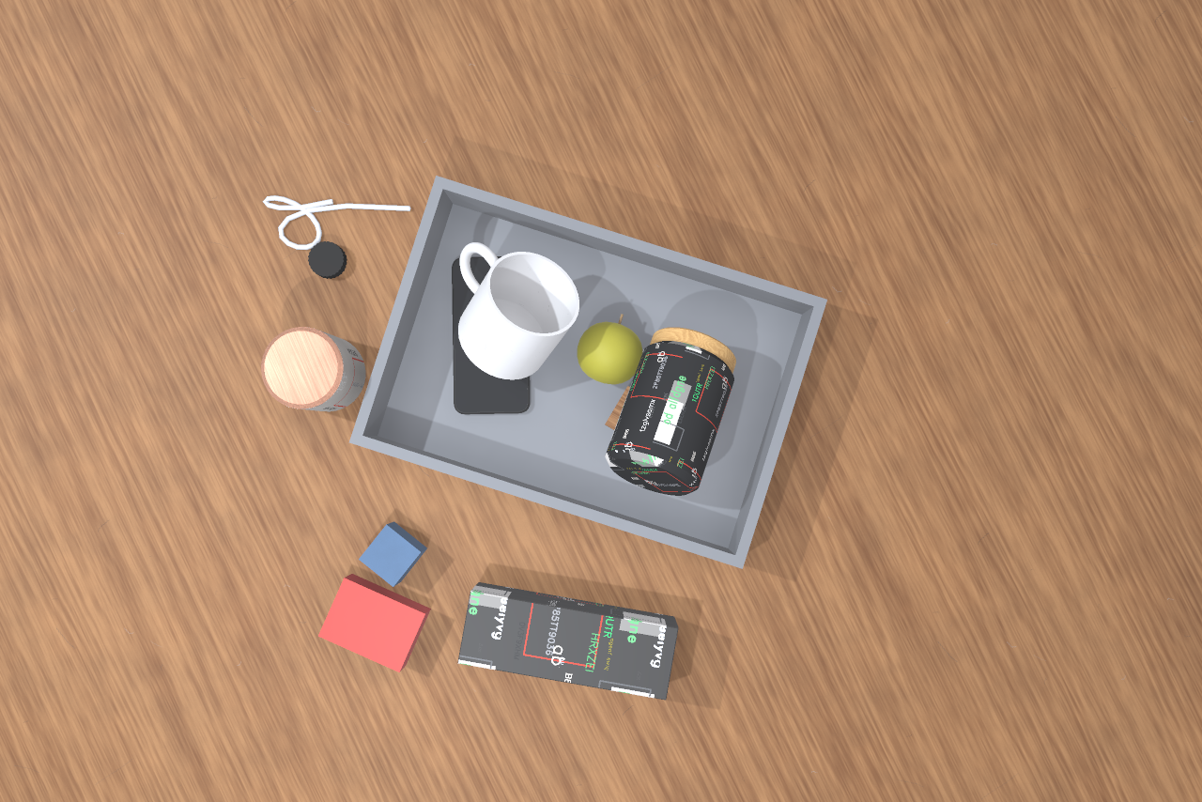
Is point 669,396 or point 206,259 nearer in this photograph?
point 669,396

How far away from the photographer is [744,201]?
1210 mm

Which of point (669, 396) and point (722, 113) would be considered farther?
point (722, 113)

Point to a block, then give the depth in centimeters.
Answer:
[374,622], 116.3 centimeters

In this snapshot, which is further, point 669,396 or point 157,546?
point 157,546

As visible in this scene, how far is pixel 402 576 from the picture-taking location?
1.16 meters

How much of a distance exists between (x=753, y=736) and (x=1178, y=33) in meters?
0.81

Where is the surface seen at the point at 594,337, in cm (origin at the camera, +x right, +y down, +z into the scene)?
(-0.6, -5.9, 114.8)

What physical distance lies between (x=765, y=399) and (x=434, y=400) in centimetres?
32.5

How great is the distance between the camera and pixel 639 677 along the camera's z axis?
112.3 centimetres

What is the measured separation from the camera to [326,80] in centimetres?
121.7

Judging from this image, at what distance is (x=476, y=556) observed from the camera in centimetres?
120.1

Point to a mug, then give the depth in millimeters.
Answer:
(523, 302), 1187 millimeters

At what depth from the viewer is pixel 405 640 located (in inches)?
45.76

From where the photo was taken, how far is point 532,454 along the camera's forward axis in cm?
120.1

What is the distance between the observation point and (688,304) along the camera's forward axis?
120.4cm

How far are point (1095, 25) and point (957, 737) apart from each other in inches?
28.06

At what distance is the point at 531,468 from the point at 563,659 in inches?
7.51

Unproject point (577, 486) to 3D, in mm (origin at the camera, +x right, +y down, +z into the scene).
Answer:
(-23, 84, 1199)
